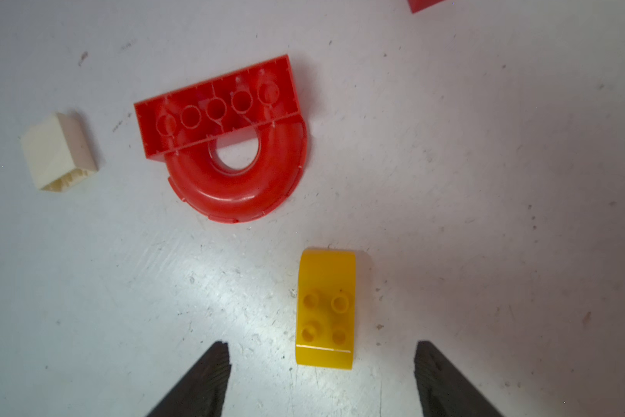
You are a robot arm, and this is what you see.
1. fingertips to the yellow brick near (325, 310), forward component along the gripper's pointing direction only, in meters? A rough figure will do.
0.04 m
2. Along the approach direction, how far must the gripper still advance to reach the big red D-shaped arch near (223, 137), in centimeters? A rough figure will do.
9 cm
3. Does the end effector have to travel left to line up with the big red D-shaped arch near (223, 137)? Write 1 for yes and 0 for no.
1
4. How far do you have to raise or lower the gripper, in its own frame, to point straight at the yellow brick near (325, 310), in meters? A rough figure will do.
0.02 m down
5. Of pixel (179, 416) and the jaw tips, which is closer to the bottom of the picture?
pixel (179, 416)
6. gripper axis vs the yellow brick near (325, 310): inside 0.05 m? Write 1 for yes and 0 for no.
1
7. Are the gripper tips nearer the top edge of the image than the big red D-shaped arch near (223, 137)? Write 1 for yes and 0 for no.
0
